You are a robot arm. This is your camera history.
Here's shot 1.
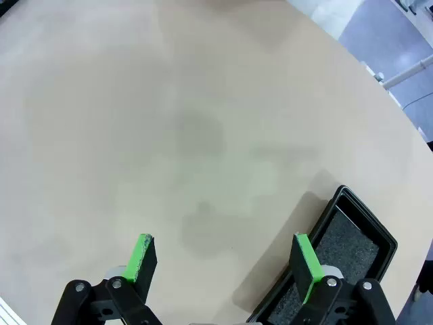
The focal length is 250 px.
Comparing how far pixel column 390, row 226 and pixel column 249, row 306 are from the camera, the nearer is pixel column 249, row 306.
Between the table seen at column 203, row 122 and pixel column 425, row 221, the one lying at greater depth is pixel column 425, row 221.
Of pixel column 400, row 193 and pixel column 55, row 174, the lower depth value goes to pixel column 55, row 174.
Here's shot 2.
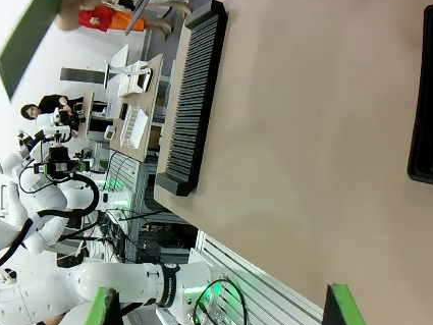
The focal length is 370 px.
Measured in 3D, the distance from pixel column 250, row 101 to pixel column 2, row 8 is 196.3 in.
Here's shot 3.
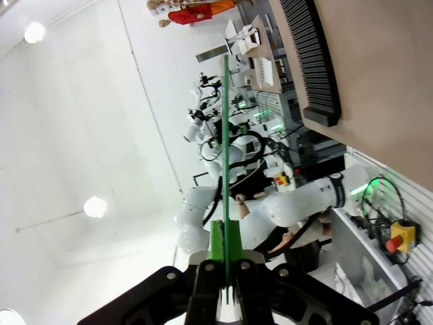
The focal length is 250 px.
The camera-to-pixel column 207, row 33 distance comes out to 177.4 in.
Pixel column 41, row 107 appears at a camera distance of 166.5 in.
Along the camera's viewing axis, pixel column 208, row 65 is 186.7 in out.
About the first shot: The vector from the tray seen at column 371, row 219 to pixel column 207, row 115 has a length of 9.3 in.
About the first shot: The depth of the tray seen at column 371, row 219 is 10.1 in.
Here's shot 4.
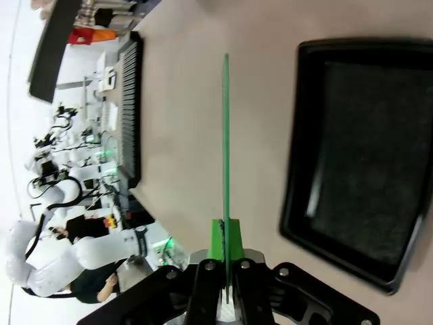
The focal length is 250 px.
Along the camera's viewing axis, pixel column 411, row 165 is 5.5 in out.
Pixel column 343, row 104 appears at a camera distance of 7.4 in.
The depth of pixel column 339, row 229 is 7.9 in.
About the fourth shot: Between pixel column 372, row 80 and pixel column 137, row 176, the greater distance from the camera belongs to pixel column 137, row 176.
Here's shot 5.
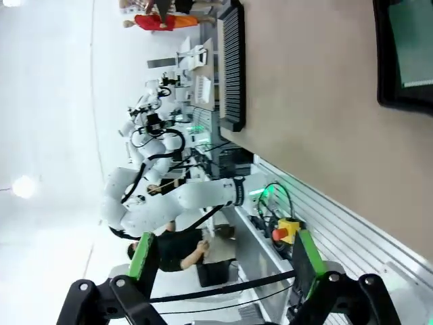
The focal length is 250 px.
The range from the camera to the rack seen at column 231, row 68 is 33.4 in.
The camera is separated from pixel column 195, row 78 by 89.8 in.
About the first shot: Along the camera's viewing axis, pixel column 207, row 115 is 10.4 in out.
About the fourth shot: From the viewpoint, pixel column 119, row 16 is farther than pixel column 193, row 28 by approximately 107.9 in.
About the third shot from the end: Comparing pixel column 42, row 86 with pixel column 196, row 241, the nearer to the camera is pixel column 196, row 241.
